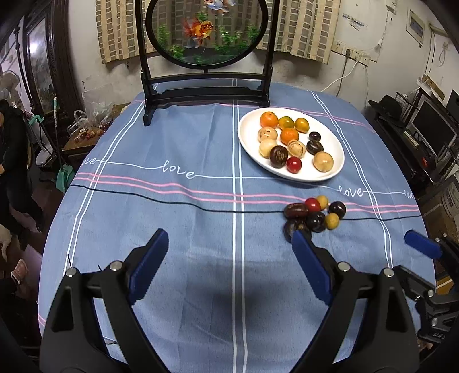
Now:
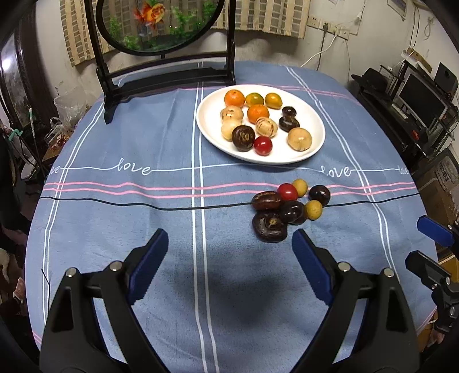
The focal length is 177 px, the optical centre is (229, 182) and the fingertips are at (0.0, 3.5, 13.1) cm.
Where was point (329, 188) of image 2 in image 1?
[345, 204]
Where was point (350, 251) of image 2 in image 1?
[359, 258]
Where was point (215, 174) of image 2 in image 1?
[253, 184]
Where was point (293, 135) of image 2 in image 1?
[318, 158]
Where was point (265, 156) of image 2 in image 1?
[295, 174]
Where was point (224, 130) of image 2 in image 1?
[262, 148]
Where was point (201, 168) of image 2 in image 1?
[241, 179]
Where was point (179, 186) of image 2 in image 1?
[222, 192]
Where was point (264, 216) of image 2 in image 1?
[294, 222]
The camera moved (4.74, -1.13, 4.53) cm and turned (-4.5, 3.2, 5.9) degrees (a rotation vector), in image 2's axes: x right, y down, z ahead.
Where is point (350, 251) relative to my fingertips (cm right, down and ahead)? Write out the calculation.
Match in image 1: (359, 258)
Lens distortion: too large to triangulate
Depth ≈ 20.5 cm
Right of the camera ≈ 18.4 cm
Down from the camera ≈ 10.5 cm
Offset = (right, down, depth) - fingertips = (18.4, 10.5, 20.5) - (0.0, 3.5, 13.1) = (18.4, 7.0, 7.4) cm
Would closing now pinch that exact spot? no
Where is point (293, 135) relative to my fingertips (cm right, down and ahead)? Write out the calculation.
Match in image 1: (318, 158)
Lens distortion: too large to triangulate
Depth ≈ 29.0 cm
Right of the camera ≈ 11.4 cm
Down from the camera ≈ -8.3 cm
Offset = (right, down, depth) - fingertips = (11.4, -8.3, 29.0) - (0.0, 3.5, 13.1) = (11.4, -11.8, 15.9) cm
Would closing now pinch that exact spot? no
